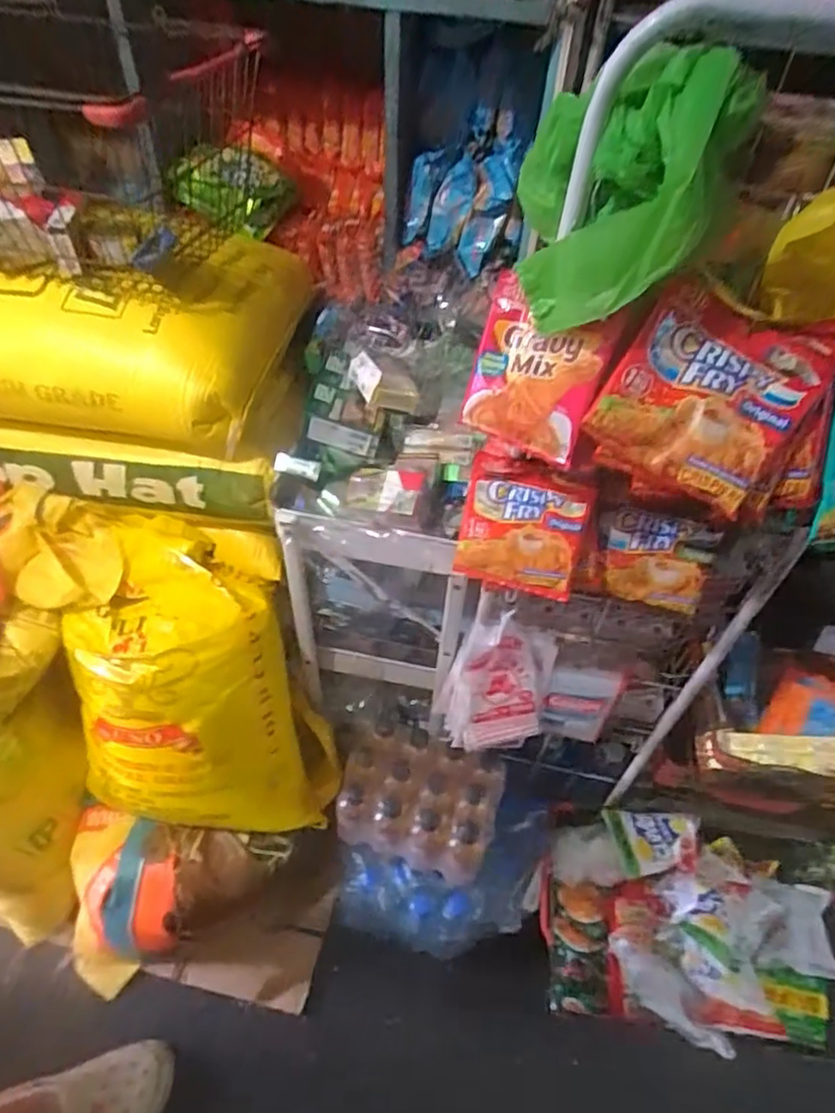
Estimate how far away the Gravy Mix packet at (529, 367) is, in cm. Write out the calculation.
Edge pixels: (622, 313), (563, 468)
Actual span: about 13.2 cm
Span in the image = sqrt((622 - 563)^2 + (468 - 313)^2) = 166 px
Focal length: about 670 px
Depth = focal length * actual span / span in the image = 670 * 13.2 / 166 = 53.3 cm
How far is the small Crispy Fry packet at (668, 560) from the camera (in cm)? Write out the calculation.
Edge pixels: (600, 526), (716, 555)
Actual span: about 12.1 cm
Span in the image = sqrt((716 - 600)^2 + (555 - 526)^2) = 120 px
Depth = focal length * actual span / span in the image = 670 * 12.1 / 120 = 67.6 cm
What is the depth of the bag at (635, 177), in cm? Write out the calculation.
Edge pixels: (674, 43), (556, 334)
Actual span: about 21.4 cm
Span in the image = sqrt((674 - 556)^2 + (334 - 43)^2) = 314 px
Depth = focal length * actual span / span in the image = 670 * 21.4 / 314 = 45.7 cm
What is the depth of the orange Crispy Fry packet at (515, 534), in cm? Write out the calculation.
Edge pixels: (533, 463), (500, 588)
Actual span: about 12.6 cm
Span in the image = sqrt((533 - 500)^2 + (588 - 463)^2) = 129 px
Depth = focal length * actual span / span in the image = 670 * 12.6 / 129 = 65.4 cm
